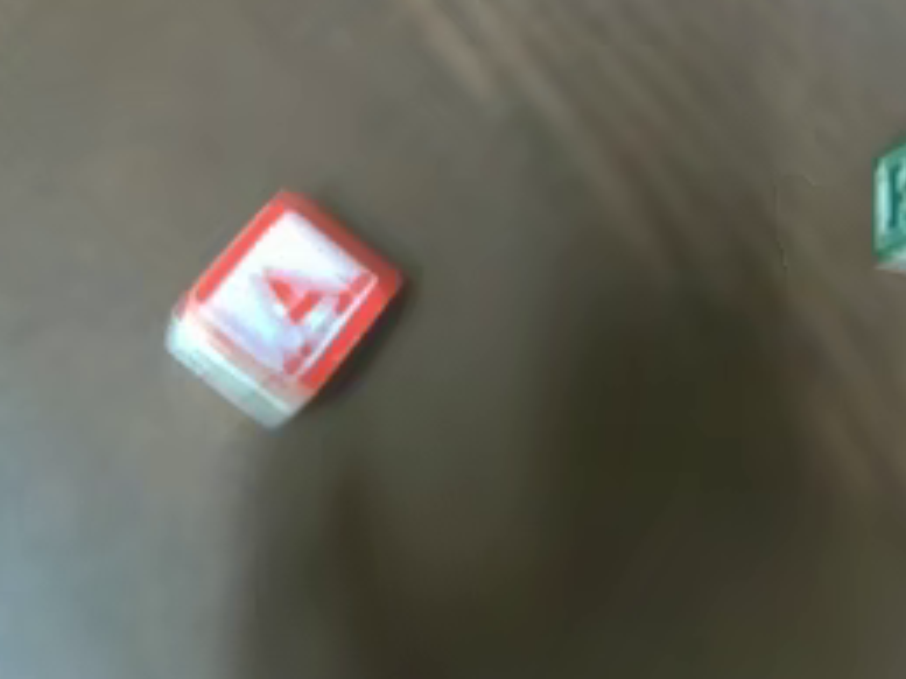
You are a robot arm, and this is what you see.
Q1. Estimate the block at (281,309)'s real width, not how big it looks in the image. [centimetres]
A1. 3.0

